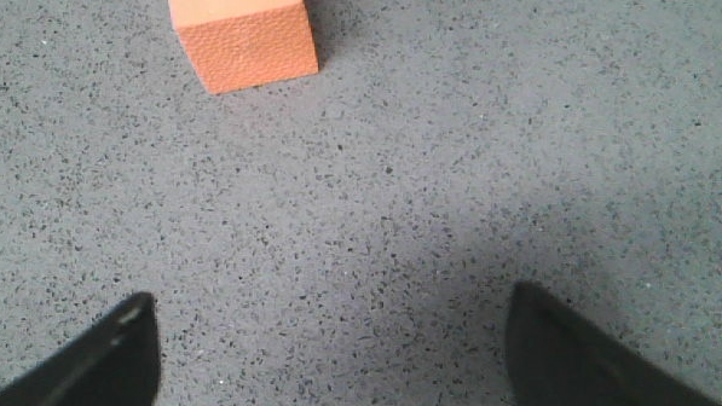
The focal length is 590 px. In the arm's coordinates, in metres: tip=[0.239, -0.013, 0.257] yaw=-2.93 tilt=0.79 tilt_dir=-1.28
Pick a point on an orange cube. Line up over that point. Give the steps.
Orange cube: at (240, 17)
Where the gripper would land: (377, 390)
Error right in the picture ≈ -0.049 m
Error up in the picture ≈ 0.151 m
Picture right, in the arm's axes = (cos(yaw), sin(yaw)) = (cos(-2.93), sin(-2.93)) = (-0.978, -0.210)
Picture up, in the arm's axes = (-sin(yaw), cos(yaw)) = (0.210, -0.978)
Move = error right × picture right + error up × picture up = -0.049 × (-0.978, -0.210) + 0.151 × (0.210, -0.978) = (0.080, -0.137) m
Goal = tip + move = (0.239, -0.013) + (0.080, -0.137) = (0.319, -0.150) m
Length of the move = √(0.080² + (-0.137)²) = 0.159 m
Already lined up (within 0.02 m)? 0.159 ≥ 0.02, so no
